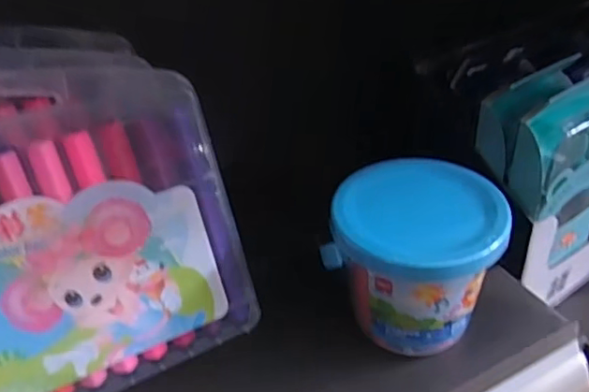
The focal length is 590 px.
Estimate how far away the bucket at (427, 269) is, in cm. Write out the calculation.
Endpoints: (415, 158), (415, 356)
Real size ≈ 11.1 cm
Apparent size = 356 - 158 = 198 px
Distance from the camera = focal length * real size / apparent size = 590 * 11.1 / 198 = 33.1 cm
